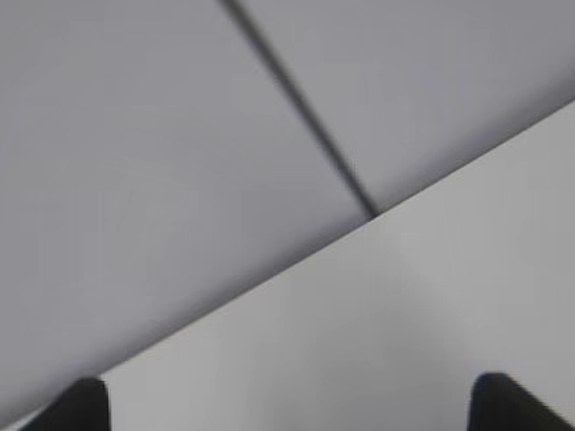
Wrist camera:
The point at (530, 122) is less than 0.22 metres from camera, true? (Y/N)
N
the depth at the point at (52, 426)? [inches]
Roughly 3.8 inches
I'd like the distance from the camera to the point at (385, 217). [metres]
Roughly 0.427 metres
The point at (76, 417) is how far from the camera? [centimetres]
Roughly 10.0 centimetres
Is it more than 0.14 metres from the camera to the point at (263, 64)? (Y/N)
Y
